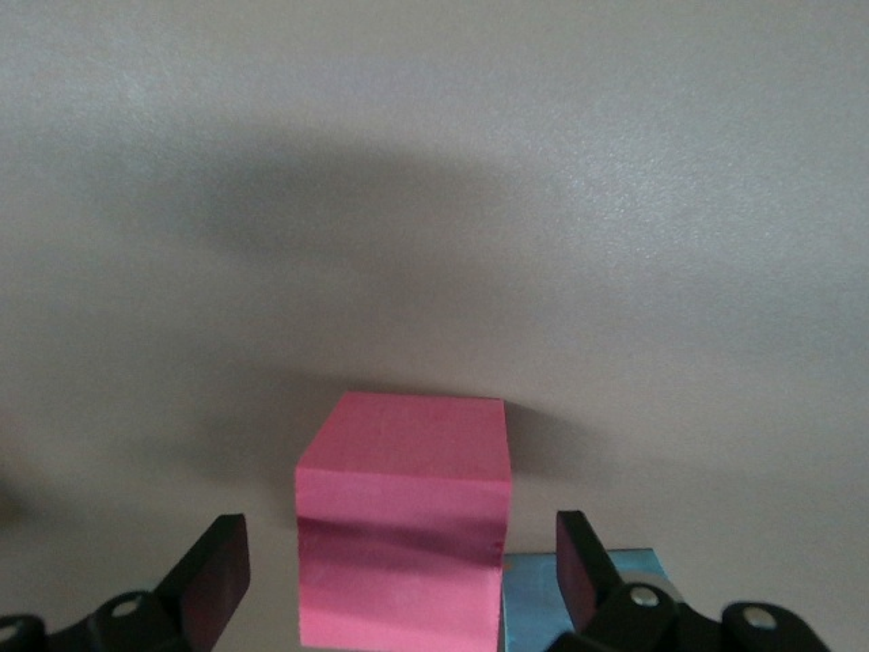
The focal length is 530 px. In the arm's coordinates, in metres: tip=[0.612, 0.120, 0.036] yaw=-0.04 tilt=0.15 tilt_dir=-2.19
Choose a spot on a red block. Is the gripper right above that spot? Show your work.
Red block: at (403, 523)
Spot straight below the gripper: (403, 519)
Offset right in the image ~ 0.003 m
Offset up in the image ~ 0.011 m
Image right, in the arm's axes = (cos(yaw), sin(yaw)) = (cos(-0.04), sin(-0.04)) = (0.999, -0.040)
Image up, in the arm's axes = (-sin(yaw), cos(yaw)) = (0.040, 0.999)
Move = offset right * image right + offset up * image up = 0.003 * (0.999, -0.040) + 0.011 * (0.040, 0.999) = (0.003, 0.011) m
New position = tip + move = (0.612, 0.120) + (0.003, 0.011) = (0.615, 0.131) m
Length of the move = sqrt(0.003**2 + 0.011**2) = 0.011 m
Lined up (within 0.02 m)? 0.011 < 0.02, so yes
